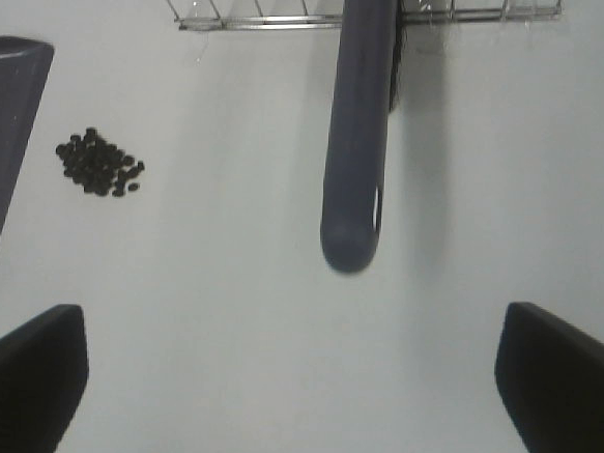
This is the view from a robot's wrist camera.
<question>How far away from the viewer does the spot at pixel (335, 173) sit?</question>
<answer>9.4in</answer>
<question>Is the spot at pixel (174, 30) at a shallower depth than the spot at pixel (450, 347)?</question>
<answer>nope</answer>
<question>Give the depth of the spot at pixel (502, 146) relative to the camera.</question>
<answer>14.2in</answer>
<question>Estimate depth: the spot at pixel (410, 361).</question>
<answer>13.6in</answer>
<question>What distance separates the spot at pixel (111, 413) from the camera?</question>
<answer>14.9in</answer>
<question>Quick check: how far is the spot at pixel (174, 30) from the spot at pixel (410, 361)?</question>
<answer>12.7in</answer>
<question>What is the depth value of the spot at pixel (367, 59)?</question>
<answer>9.9in</answer>
